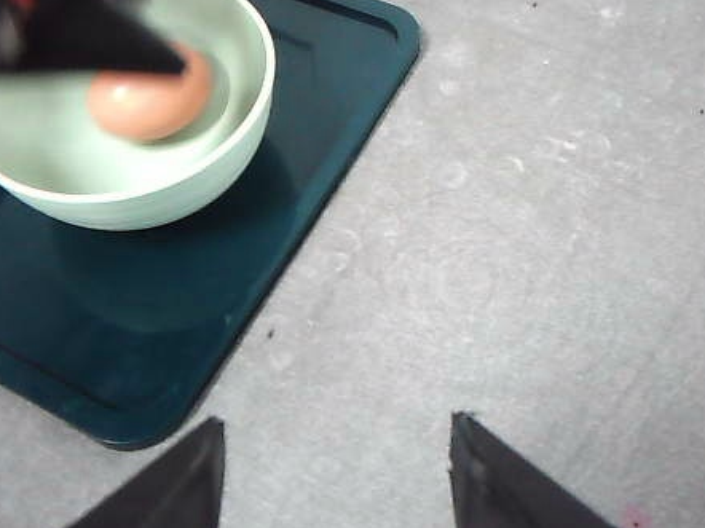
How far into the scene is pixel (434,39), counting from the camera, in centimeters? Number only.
39.3
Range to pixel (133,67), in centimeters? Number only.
30.0
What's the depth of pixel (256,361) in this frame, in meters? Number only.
0.301
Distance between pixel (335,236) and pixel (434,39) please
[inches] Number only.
5.4
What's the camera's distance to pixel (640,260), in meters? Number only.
0.321
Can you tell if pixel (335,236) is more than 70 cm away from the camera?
nope
